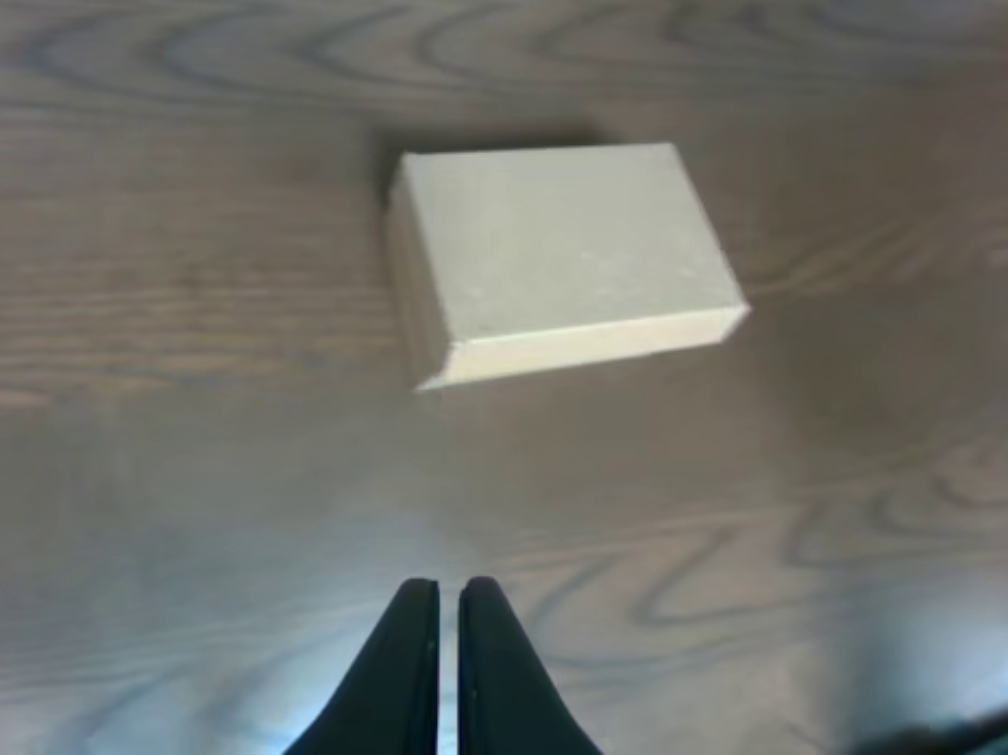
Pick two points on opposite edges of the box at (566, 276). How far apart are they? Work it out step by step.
Actual size ≈ 14.3 cm
Edges: (548, 151), (580, 364)
Size in the image = √((580 - 548)² + (364 - 151)²) = 215 px
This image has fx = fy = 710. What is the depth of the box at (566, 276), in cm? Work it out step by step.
Depth = focal length · actual size / size in the image = 710 · 14.3 / 215 = 47.2 cm
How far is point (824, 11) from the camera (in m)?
0.693
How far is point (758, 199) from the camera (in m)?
0.629
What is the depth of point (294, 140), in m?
0.538
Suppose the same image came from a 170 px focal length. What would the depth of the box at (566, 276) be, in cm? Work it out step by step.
Depth = focal length · actual size / size in the image = 170 · 14.3 / 215 = 11.3 cm
